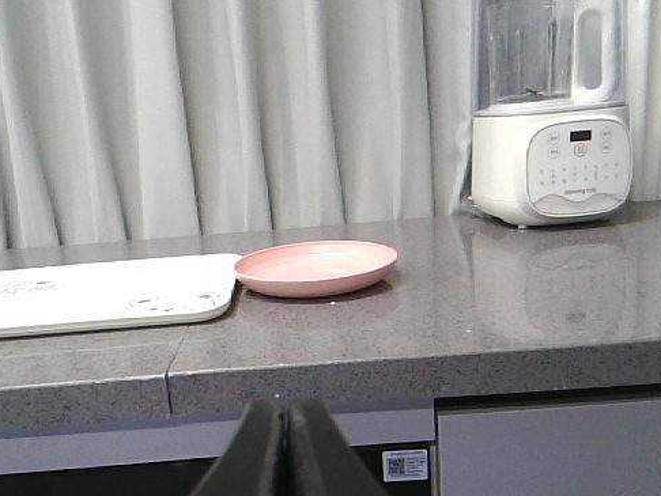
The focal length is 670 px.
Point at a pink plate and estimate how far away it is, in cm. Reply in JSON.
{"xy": [321, 268], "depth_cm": 84.8}
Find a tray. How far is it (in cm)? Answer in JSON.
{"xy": [188, 294], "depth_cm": 78.6}
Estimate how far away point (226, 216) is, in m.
1.191
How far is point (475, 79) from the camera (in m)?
1.093
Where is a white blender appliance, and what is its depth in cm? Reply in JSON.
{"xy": [551, 151], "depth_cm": 93.4}
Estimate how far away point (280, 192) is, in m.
1.183
